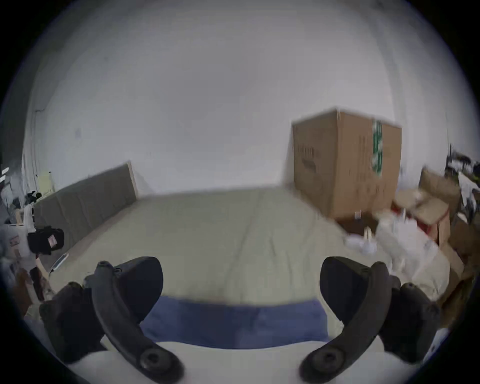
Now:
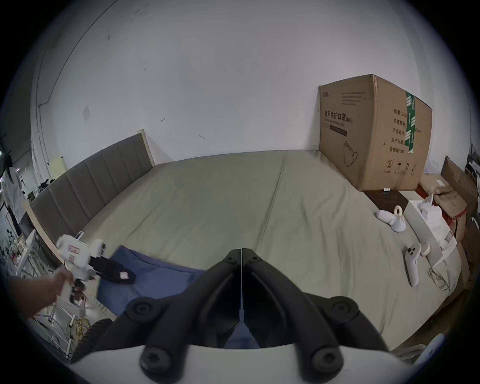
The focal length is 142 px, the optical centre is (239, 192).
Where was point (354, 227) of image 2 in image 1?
[320, 255]
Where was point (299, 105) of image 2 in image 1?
[273, 142]
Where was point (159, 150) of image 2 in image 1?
[144, 181]
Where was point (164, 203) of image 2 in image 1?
[146, 236]
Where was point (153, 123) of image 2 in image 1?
[138, 156]
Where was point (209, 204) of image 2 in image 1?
[186, 239]
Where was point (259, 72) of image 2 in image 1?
[236, 112]
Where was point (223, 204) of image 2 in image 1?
[199, 240]
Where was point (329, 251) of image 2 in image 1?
[294, 279]
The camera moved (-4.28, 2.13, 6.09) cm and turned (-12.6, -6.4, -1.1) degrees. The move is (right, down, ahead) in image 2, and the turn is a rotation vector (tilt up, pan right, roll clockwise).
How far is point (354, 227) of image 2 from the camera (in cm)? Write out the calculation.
Same point in image 1: (320, 255)
Lens distortion: too large to triangulate
Depth ≈ 34.0 cm
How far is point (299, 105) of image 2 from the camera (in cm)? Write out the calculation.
Same point in image 1: (273, 142)
Lens distortion: too large to triangulate
Depth ≈ 84.1 cm
